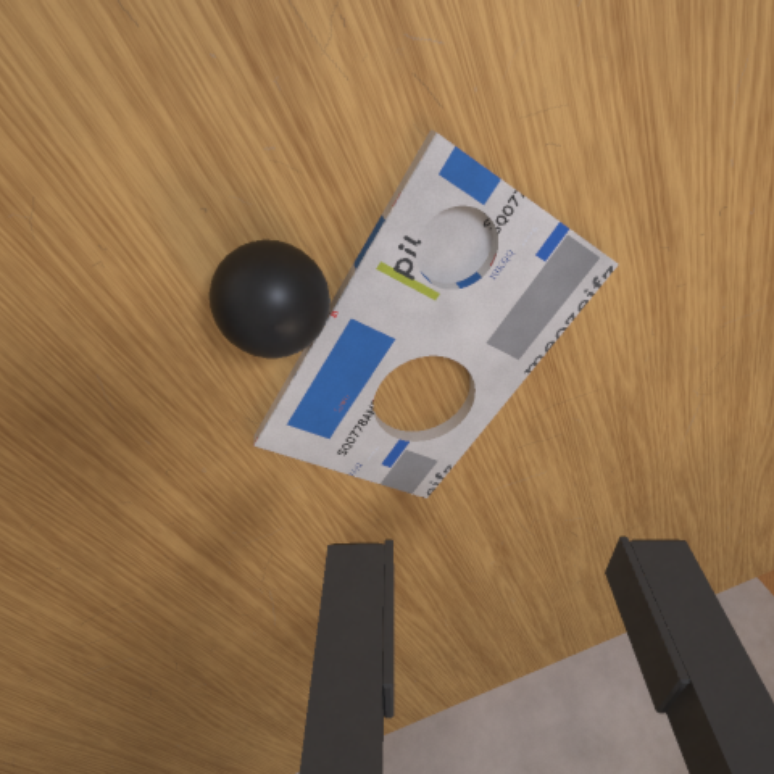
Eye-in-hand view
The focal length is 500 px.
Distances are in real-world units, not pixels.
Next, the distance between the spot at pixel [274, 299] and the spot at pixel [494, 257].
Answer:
Approximately 9.5 cm
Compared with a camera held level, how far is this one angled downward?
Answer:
Approximately 54°
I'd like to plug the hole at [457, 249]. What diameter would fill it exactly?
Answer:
Approximately 3.5 cm
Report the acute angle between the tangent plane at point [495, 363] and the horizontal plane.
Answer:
Approximately 0°
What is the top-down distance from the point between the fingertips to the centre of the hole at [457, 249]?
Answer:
Approximately 4.1 cm
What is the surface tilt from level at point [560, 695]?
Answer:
Approximately 90°
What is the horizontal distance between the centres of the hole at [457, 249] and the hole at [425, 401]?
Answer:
Approximately 7.5 cm
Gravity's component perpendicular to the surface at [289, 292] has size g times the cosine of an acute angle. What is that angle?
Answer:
Approximately 36°
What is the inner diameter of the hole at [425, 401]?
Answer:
Approximately 5.1 cm
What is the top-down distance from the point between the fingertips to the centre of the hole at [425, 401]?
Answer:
Approximately 4.2 cm
